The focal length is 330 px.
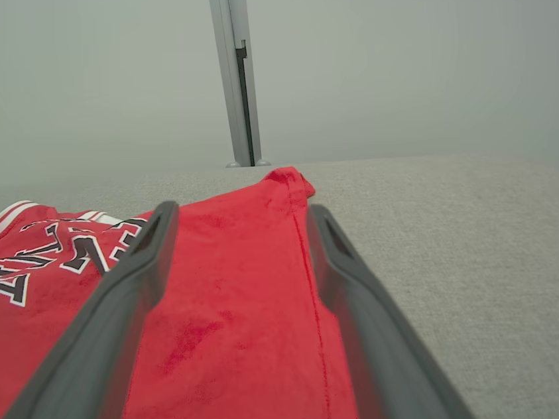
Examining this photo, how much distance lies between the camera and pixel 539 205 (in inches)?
12.89

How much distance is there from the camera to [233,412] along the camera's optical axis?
17.5 cm

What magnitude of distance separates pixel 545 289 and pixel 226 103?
60.3 centimetres

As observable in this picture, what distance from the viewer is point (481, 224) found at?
304 mm

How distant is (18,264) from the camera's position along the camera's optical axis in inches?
9.59

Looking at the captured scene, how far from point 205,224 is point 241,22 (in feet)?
1.56

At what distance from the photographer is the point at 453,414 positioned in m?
0.06

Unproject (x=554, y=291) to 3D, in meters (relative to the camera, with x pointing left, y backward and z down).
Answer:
(-0.191, -0.240, 0.057)

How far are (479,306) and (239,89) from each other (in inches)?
22.91

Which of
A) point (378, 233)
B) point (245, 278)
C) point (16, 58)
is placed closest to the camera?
point (245, 278)

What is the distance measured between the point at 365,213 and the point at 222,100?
46.8 cm

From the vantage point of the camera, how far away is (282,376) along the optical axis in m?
0.19

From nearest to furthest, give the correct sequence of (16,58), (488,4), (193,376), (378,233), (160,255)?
(160,255) → (193,376) → (378,233) → (488,4) → (16,58)

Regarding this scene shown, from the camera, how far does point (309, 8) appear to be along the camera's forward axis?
0.58 meters

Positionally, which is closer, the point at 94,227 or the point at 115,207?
the point at 94,227

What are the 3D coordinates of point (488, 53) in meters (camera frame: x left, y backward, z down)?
(-0.382, -0.609, -0.287)

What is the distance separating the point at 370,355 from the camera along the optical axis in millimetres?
68

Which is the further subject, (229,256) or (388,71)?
(388,71)

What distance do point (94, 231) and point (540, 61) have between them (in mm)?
781

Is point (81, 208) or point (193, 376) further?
point (81, 208)

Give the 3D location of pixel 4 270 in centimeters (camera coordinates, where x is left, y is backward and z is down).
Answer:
(22.4, -24.1, 5.1)

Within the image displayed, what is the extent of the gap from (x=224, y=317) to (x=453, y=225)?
217mm

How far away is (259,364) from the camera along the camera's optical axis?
7.67 inches
